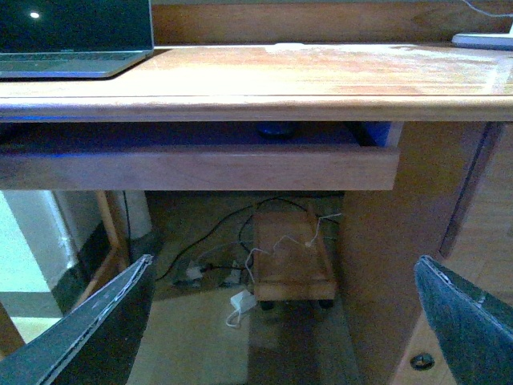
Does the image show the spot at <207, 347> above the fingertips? No.
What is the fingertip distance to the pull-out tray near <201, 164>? 0.265 m.
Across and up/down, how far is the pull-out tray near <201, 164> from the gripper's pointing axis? Left: 0.069 m; down: 0.076 m.
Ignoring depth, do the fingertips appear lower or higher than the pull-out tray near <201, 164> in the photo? Lower.
